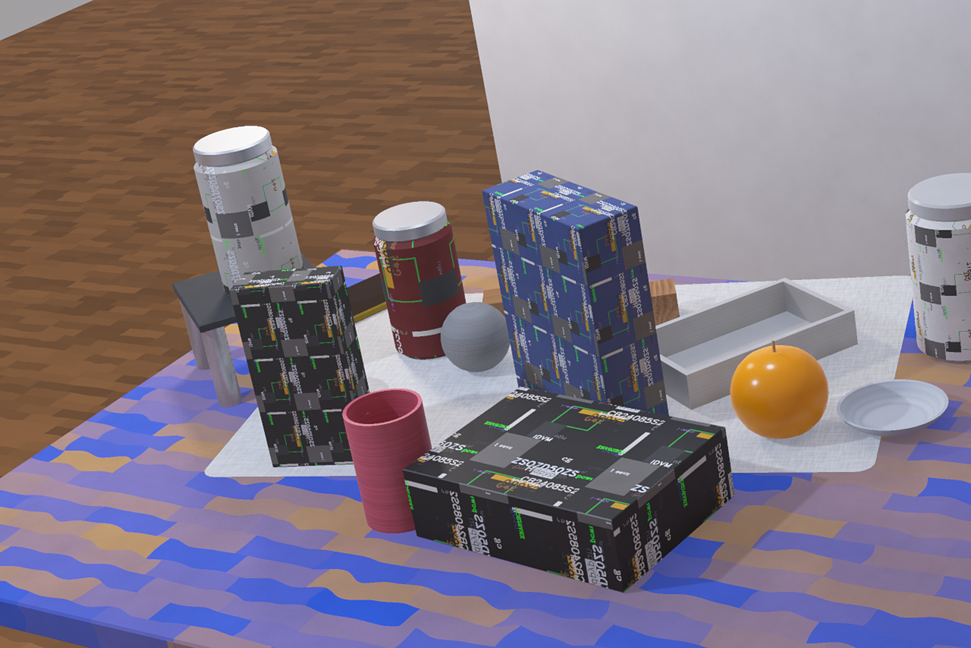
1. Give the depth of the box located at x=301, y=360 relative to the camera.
164 cm
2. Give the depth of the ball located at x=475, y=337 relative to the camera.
177 cm
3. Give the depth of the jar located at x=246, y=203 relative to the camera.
178 cm
